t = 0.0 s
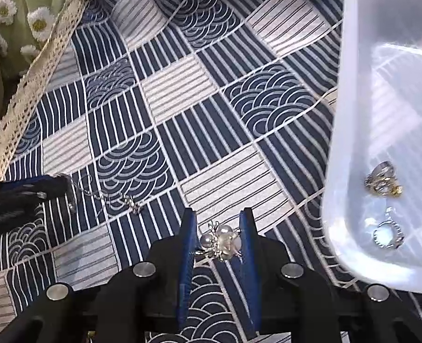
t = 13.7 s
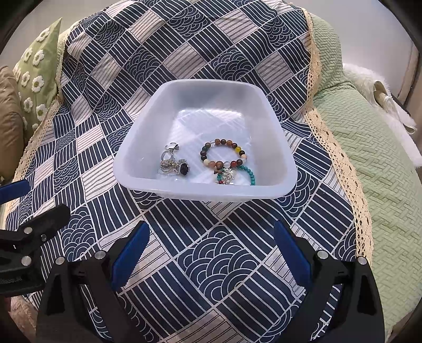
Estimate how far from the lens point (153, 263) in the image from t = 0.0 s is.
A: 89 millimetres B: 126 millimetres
A: 89 millimetres
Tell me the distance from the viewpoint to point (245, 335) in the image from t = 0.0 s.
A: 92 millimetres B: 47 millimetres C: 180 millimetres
C: 180 millimetres
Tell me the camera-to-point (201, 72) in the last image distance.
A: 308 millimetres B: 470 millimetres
A: 308 millimetres
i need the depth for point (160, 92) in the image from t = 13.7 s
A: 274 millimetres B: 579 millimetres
A: 274 millimetres
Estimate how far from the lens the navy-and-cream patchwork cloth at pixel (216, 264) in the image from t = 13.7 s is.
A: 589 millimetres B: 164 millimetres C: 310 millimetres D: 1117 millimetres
B: 164 millimetres
